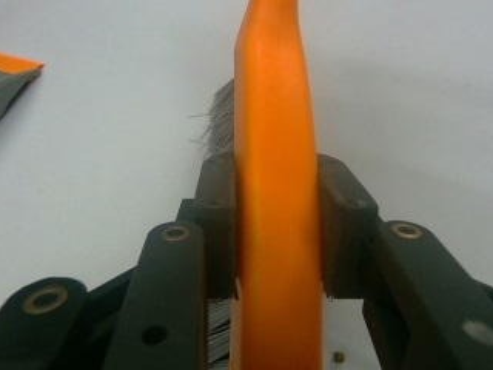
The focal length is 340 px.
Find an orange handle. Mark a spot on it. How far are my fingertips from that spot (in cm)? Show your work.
Where the fingertips would meet: at (272, 210), depth ≈ 11.2 cm
Orange handle: at (276, 309), depth ≈ 8.0 cm
Ahead = object depth - fingertip depth = 8.0 - 11.2 = -3.2 cm
Right of the fingertips ≈ -0.1 cm
Down from the fingertips ≈ 2.1 cm
Distance = √(ahead² + right² + down²) = √((-3.2)² + (-0.1)² + 2.1²) = 3.8 cm
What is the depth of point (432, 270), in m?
0.061
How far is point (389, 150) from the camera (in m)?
0.153
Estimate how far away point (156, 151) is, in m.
0.172
